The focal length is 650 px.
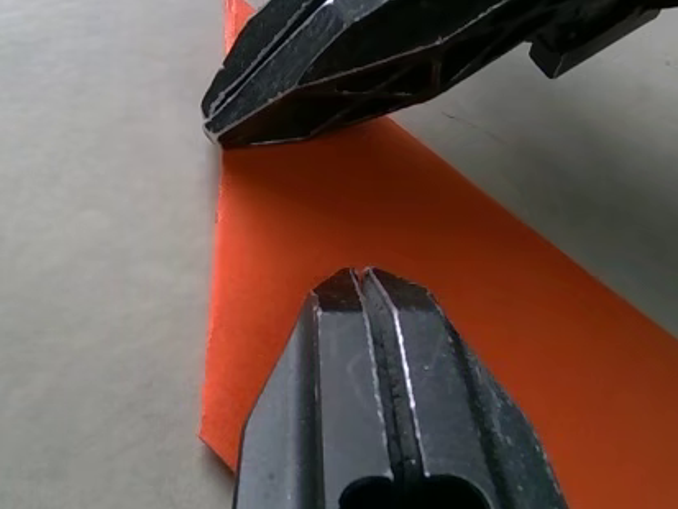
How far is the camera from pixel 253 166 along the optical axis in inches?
4.71

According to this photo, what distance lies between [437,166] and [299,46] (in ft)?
0.137

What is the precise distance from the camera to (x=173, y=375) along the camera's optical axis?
0.095 m

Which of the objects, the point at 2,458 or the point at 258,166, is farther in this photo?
the point at 258,166

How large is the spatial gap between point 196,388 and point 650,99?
0.469ft

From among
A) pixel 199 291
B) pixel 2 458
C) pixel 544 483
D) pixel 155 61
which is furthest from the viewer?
pixel 155 61

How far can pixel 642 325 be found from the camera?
12.1cm

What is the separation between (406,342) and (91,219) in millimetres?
61

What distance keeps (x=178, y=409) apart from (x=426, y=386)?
0.042 m

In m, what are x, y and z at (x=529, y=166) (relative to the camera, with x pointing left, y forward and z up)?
(-0.042, 0.146, 0.020)

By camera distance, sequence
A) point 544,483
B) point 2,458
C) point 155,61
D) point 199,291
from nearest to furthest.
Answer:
point 544,483 < point 2,458 < point 199,291 < point 155,61

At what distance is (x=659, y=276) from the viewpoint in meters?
0.138

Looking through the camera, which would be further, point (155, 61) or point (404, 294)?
point (155, 61)

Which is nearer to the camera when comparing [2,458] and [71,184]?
[2,458]

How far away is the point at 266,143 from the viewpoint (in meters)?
0.124

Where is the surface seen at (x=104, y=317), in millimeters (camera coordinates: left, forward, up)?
(36, 97, -10)

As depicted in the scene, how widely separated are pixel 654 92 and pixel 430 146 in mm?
76

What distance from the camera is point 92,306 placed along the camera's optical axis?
9.7 cm

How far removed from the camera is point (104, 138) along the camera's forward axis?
115 millimetres

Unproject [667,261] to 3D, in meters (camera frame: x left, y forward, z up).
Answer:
(-0.071, 0.141, -0.002)

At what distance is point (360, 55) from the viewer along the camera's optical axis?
103 millimetres

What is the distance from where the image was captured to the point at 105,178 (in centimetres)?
11.0
